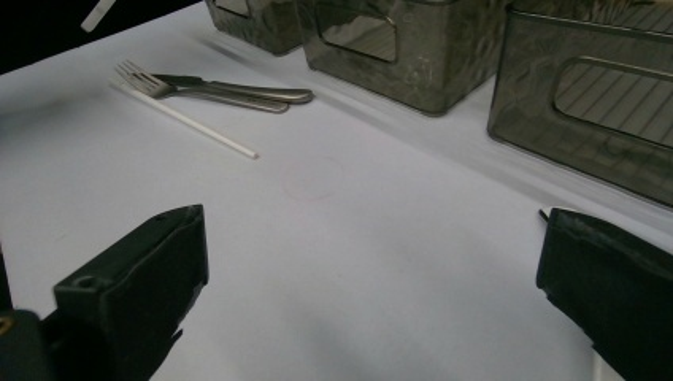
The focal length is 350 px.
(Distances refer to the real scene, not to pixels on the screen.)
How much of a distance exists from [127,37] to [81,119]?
0.705 feet

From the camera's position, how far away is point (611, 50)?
0.479 feet

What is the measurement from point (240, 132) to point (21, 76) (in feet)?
1.212

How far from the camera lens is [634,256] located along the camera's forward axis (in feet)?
0.199

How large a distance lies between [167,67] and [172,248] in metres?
0.377

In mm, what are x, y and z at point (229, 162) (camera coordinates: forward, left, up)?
(243, 75, 19)

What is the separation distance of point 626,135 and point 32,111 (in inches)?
19.38

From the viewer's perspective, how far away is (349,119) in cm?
25.3

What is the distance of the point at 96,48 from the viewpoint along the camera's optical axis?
0.465 metres

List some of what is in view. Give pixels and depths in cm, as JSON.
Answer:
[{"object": "forks", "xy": [226, 97], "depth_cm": 30.0}]

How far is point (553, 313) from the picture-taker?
0.136m

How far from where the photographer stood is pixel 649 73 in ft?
0.460

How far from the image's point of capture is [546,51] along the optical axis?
165 mm

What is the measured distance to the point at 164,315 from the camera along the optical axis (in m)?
0.068

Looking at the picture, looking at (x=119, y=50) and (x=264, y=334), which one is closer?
(x=264, y=334)

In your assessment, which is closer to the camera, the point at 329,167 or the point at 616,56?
the point at 616,56

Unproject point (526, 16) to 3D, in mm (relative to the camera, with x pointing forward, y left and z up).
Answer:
(164, -91, 83)
